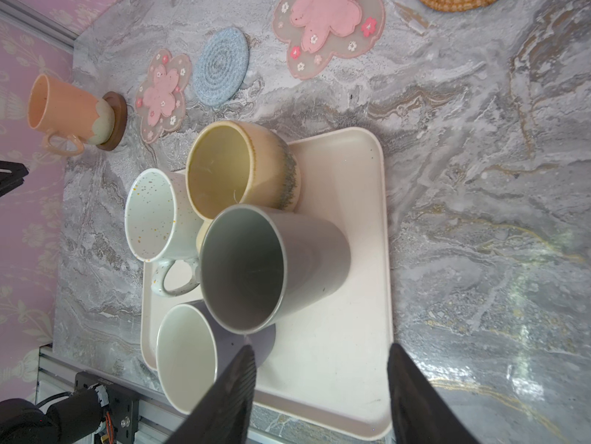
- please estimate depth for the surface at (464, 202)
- 19.7 cm
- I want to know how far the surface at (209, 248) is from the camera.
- 19.3 cm
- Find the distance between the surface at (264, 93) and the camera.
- 32.6 cm
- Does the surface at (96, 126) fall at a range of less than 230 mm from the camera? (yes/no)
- no
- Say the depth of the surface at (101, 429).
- 45.1 cm
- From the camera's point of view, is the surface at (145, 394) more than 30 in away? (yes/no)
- no
